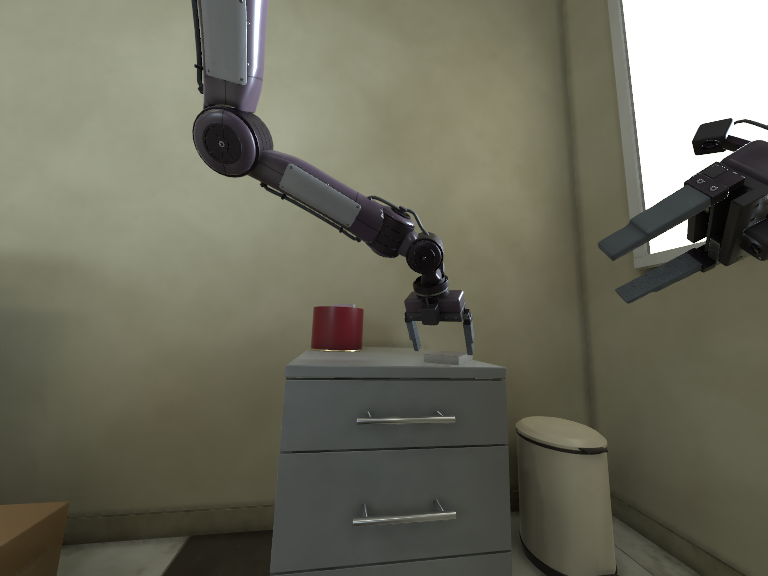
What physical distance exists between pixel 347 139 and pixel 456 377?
1.064 meters

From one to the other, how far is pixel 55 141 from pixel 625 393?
7.427 feet

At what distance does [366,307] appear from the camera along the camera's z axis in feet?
3.584

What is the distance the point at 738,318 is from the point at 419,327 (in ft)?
2.947

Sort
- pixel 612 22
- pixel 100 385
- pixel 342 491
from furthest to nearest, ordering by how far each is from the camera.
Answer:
1. pixel 612 22
2. pixel 100 385
3. pixel 342 491

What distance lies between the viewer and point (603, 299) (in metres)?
1.156

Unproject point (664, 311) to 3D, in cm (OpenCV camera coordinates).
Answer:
(93.7, 7.8, 93.7)

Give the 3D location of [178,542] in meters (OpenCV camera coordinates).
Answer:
(-0.631, 0.781, 0.861)

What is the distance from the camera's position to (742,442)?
743 mm

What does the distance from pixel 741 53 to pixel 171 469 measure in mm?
2096

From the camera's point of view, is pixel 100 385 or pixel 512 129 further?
pixel 512 129

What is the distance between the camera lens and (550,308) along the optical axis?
122.1 cm

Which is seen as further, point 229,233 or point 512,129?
point 512,129

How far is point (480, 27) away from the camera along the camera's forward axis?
1376mm

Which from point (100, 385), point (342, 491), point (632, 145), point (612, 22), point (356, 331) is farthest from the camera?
point (612, 22)

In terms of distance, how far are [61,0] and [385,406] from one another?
6.185ft

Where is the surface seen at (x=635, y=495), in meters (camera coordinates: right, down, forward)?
(0.891, 0.736, 0.994)

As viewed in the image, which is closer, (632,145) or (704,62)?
(704,62)

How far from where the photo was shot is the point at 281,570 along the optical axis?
0.445m

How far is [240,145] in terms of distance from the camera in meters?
0.401

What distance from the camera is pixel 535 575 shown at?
30.87 inches

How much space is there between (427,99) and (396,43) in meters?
0.302

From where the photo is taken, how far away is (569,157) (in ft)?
4.436
